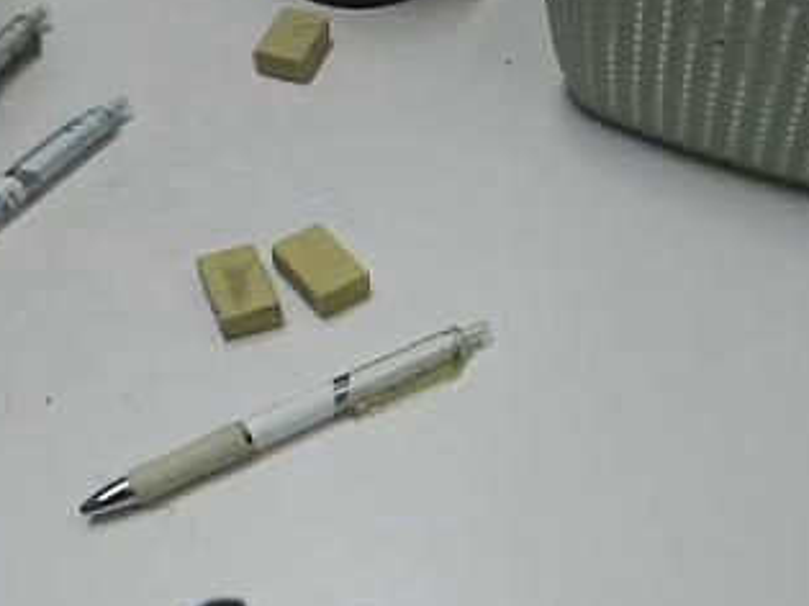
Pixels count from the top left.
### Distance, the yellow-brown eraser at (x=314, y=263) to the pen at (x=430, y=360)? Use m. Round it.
Straight line: 0.06 m.

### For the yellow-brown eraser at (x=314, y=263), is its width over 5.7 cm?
No

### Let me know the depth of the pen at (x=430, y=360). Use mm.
Depth: 436 mm.

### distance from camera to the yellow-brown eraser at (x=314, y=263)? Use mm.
That's 451 mm.

